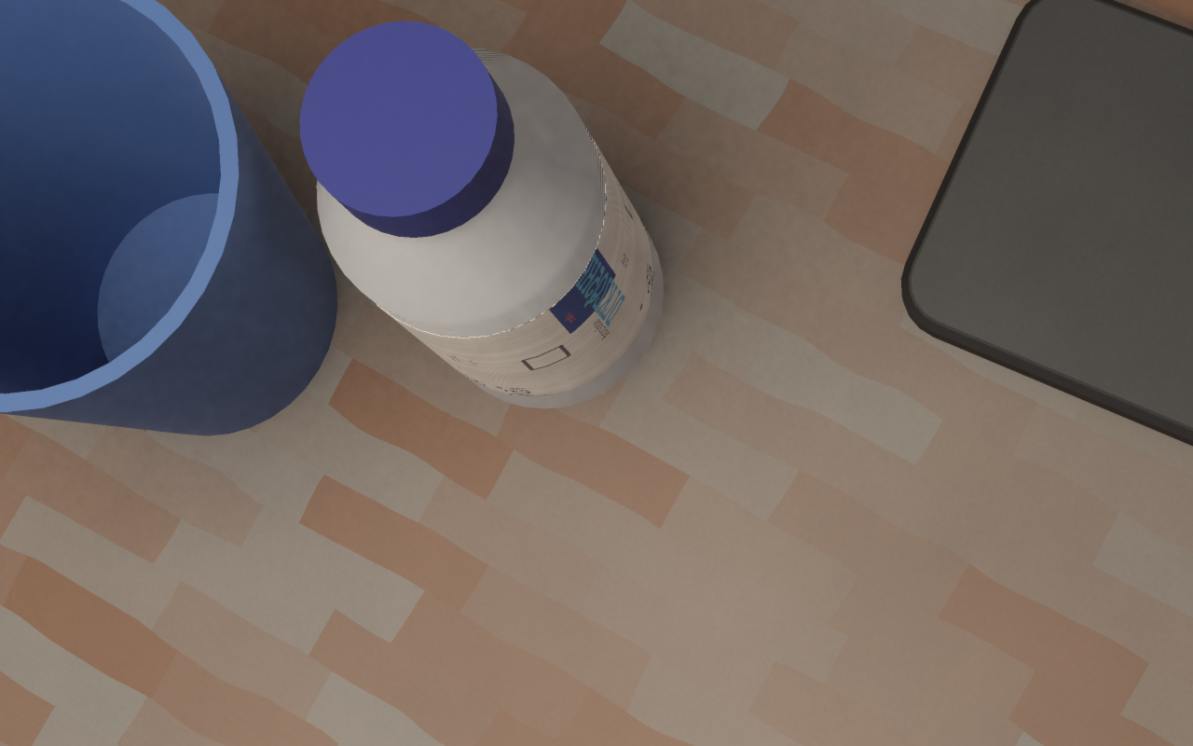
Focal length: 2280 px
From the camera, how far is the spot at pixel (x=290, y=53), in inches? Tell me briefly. 18.6 inches or so.
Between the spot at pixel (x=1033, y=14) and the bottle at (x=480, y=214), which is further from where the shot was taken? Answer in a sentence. The spot at pixel (x=1033, y=14) is further away.
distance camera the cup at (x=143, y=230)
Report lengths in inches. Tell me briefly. 18.4 inches.
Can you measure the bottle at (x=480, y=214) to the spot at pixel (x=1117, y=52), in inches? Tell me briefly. approx 6.0 inches
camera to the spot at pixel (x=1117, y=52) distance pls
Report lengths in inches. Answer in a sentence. Its depth is about 17.2 inches.
